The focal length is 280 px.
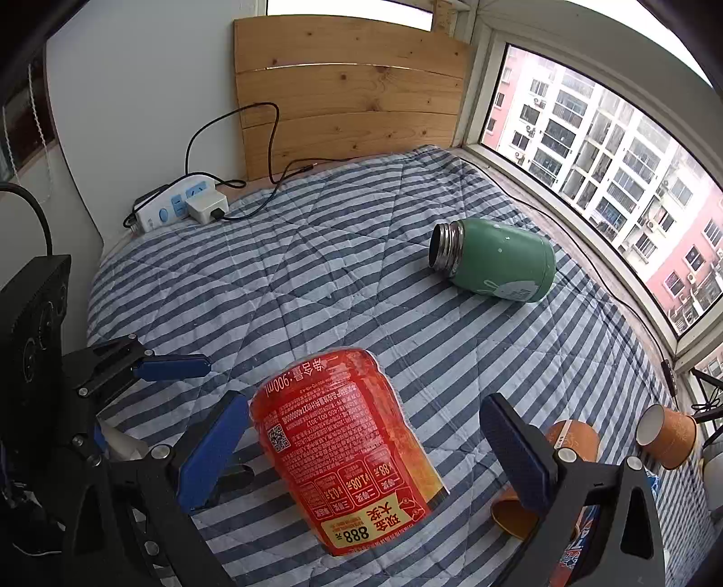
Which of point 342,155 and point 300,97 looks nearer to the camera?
point 300,97

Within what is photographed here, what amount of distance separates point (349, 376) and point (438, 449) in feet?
0.370

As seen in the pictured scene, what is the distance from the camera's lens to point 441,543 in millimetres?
144

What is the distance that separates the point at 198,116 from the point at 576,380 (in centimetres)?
58.3

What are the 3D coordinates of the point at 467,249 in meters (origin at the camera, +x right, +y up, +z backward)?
(0.095, 0.057, -0.238)

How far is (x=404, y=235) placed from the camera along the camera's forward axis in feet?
1.034

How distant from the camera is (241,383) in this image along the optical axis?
202 mm

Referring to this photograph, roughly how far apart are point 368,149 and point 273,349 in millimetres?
421

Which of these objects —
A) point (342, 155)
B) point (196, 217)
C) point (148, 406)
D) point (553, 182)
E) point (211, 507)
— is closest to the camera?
point (211, 507)

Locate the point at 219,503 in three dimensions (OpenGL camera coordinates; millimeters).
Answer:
(-103, -138, -146)

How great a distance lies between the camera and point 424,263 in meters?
0.292

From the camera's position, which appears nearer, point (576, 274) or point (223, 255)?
point (223, 255)

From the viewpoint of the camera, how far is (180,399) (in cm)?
18.6

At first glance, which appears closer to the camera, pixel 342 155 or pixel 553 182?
pixel 342 155

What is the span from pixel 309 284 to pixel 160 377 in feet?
0.518

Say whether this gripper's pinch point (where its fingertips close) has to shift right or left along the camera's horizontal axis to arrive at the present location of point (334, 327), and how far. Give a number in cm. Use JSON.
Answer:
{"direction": "left", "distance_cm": 2.6}

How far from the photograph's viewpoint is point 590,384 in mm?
225

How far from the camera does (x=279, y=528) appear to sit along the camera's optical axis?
143mm

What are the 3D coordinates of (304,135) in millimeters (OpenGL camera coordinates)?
(-94, 285, -377)

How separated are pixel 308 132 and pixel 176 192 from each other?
226 mm

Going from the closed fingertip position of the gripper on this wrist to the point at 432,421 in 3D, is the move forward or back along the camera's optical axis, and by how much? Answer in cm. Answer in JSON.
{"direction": "forward", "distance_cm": 7.0}

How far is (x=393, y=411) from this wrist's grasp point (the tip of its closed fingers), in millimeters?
19

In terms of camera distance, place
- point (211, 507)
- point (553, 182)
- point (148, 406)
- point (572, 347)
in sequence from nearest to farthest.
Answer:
point (211, 507) < point (148, 406) < point (572, 347) < point (553, 182)

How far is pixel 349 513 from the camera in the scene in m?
0.098

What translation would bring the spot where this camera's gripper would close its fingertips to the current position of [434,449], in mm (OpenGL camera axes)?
(53, -67, -59)

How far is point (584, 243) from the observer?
0.404 meters

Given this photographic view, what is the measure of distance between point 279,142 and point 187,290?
0.276 m
